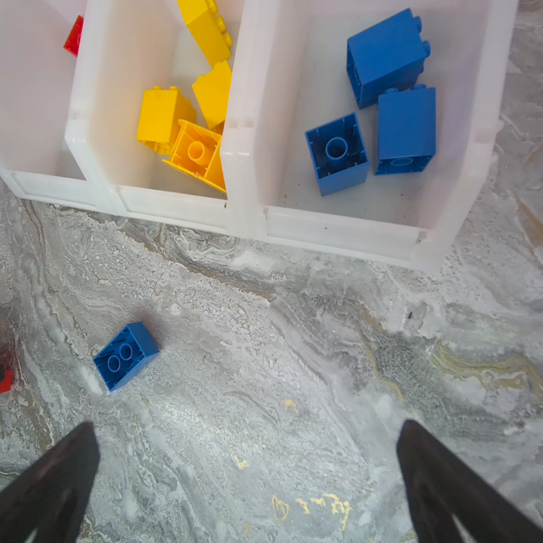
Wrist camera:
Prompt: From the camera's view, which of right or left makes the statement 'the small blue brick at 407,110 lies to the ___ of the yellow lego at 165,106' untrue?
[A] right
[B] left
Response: B

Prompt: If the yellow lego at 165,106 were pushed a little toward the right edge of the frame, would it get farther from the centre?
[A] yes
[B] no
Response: B

